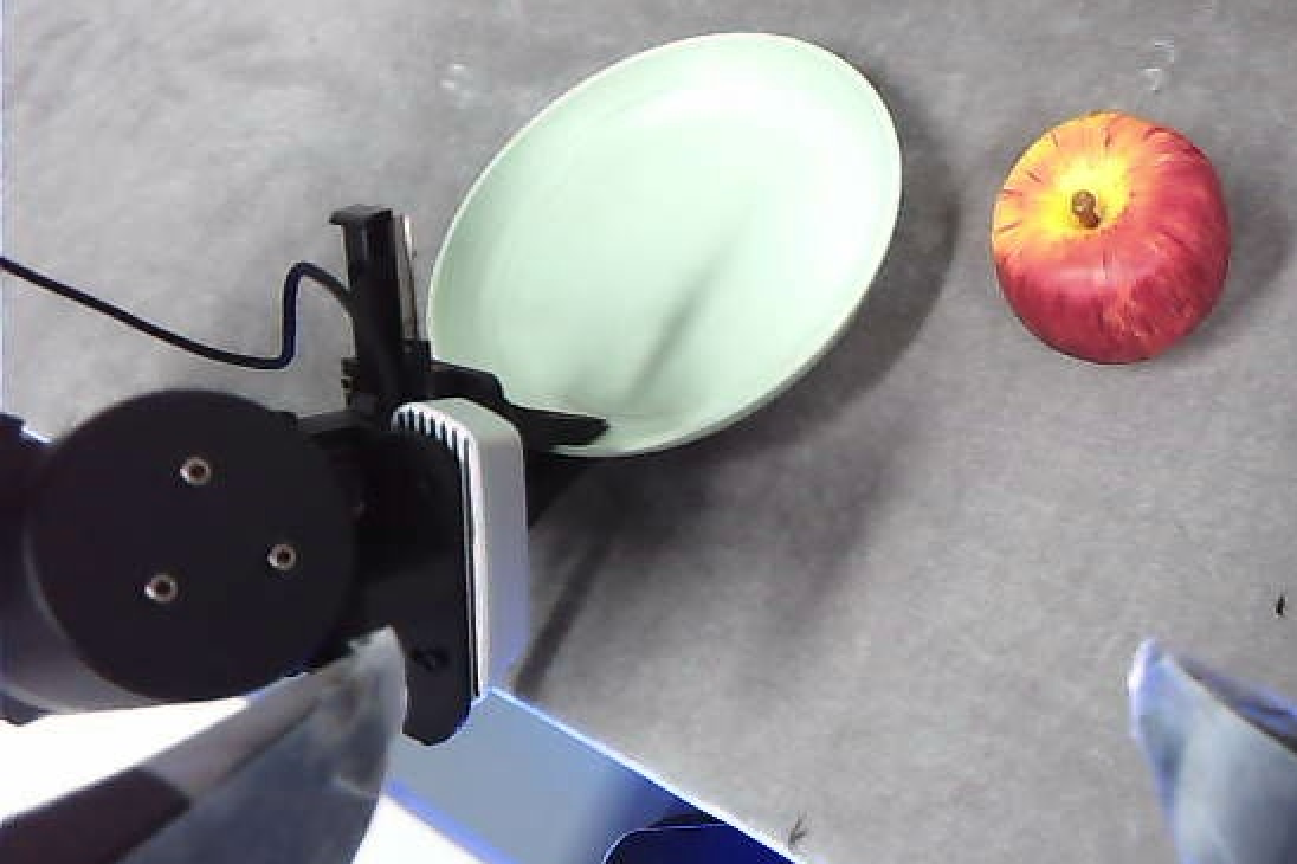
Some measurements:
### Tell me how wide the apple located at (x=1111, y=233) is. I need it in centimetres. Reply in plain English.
6.8cm

